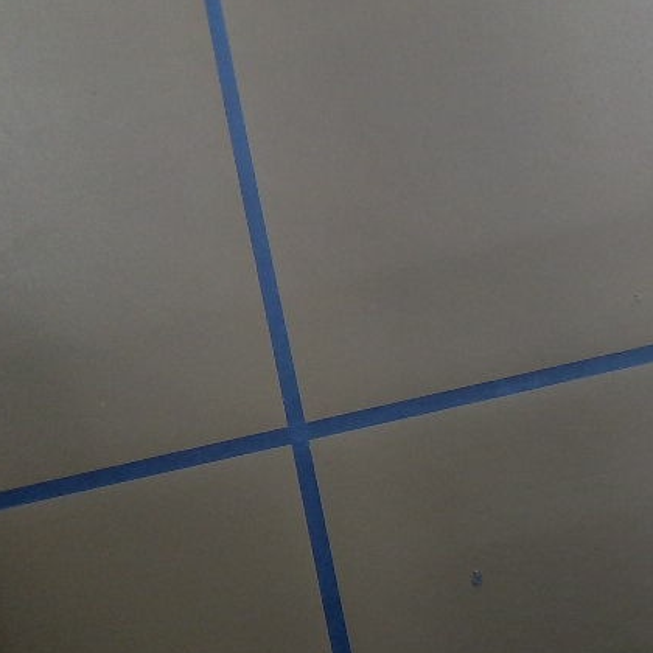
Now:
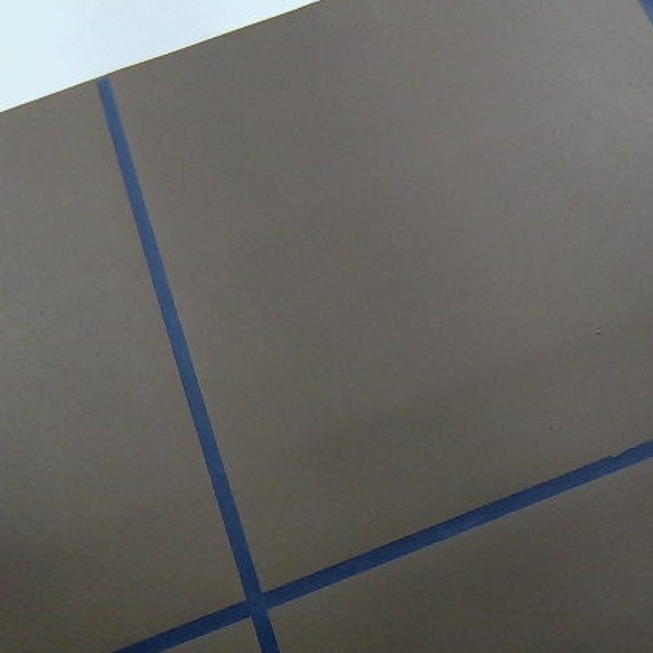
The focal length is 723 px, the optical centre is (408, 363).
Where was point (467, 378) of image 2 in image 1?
[552, 230]
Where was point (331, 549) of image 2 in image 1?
[383, 389]
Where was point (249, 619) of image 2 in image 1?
[289, 447]
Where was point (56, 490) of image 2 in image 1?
[97, 287]
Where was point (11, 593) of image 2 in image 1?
[42, 386]
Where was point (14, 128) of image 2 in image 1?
out of view
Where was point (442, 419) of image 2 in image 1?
[519, 269]
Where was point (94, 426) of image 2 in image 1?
[142, 225]
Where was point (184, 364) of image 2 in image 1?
[245, 171]
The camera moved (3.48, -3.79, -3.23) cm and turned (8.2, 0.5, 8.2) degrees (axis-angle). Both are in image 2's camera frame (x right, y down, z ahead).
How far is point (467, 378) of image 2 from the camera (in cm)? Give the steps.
Match in image 1: (552, 230)
Lens distortion: small
With the camera's turn undone = (552, 230) rotated by (-8.2, -0.5, -8.2) degrees = (530, 316)
Parallax in x = 530 - 467 = 63 px
Pixels from centre = 530 - 408 = 122 px
Depth = (focal length × move right - pixels from centre × move ahead) / parallax = (723 × 3.48 - 122 × (-3.23)) / 63 = (2516.04 - (-394.06)) / 63 = 2910.1 / 63 = 46.2 cm
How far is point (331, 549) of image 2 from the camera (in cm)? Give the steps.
Match in image 1: (383, 389)
Lens distortion: small
With the camera's turn undone = (383, 389) rotated by (-8.2, -0.5, -8.2) degrees = (388, 497)
Parallax in x = 388 - 331 = 57 px
Pixels from centre = 388 - 408 = -20 px
Depth = (focal length × move right - pixels from centre × move ahead) / parallax = (723 × 3.48 - (-20) × (-3.23)) / 57 = (2516.04 - 64.6) / 57 = 2451.44 / 57 = 43.0 cm
